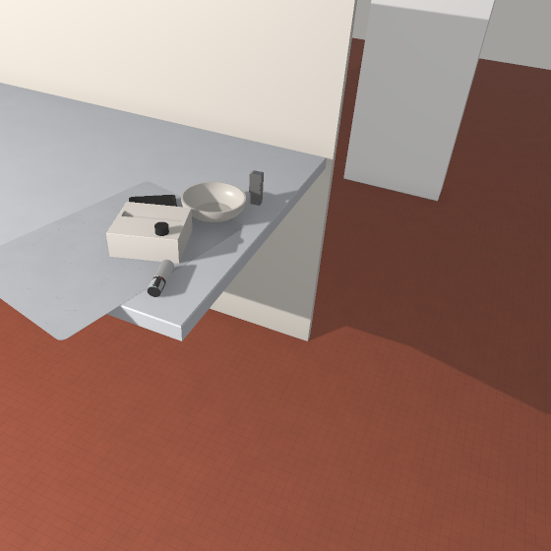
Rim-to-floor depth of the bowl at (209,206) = 3.2cm
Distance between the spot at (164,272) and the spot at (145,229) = 9.1cm
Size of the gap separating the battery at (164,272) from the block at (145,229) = 1.9cm
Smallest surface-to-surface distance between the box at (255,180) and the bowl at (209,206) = 2.1cm
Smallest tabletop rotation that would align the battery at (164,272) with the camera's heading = 5°
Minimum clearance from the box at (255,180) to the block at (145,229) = 14.4cm
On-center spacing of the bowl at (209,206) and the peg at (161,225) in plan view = 15.7cm
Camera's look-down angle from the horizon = 37°
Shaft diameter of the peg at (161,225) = 2.2cm
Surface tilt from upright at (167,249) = 0°
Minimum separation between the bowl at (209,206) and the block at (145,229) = 0.6cm
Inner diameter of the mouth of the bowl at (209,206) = 11.2cm
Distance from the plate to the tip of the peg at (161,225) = 1.3cm
